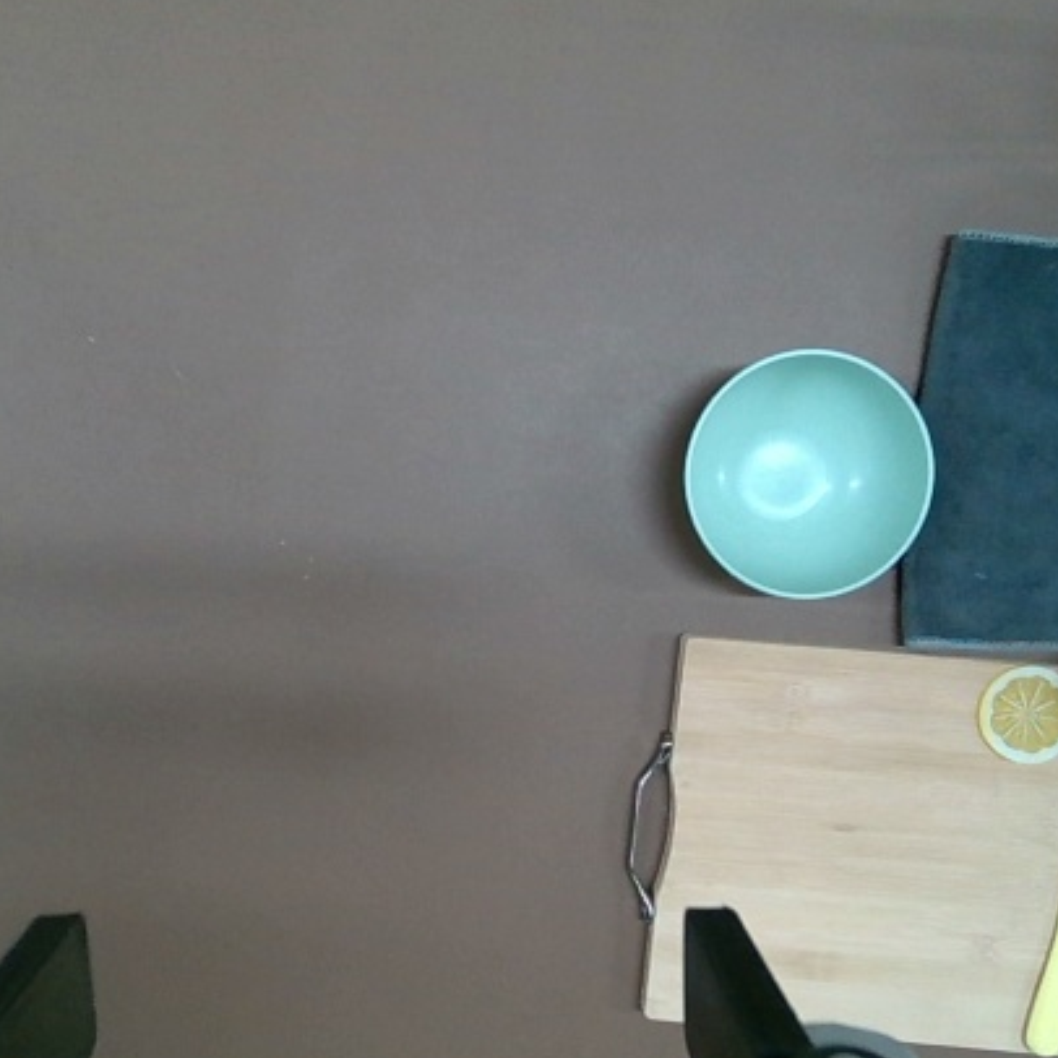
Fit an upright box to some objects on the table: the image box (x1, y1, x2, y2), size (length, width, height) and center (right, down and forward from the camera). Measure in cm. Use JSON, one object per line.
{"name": "mint green bowl", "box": [685, 349, 936, 599], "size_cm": [13.1, 12.7, 4.2], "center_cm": [15.2, -3.1, 57.8]}

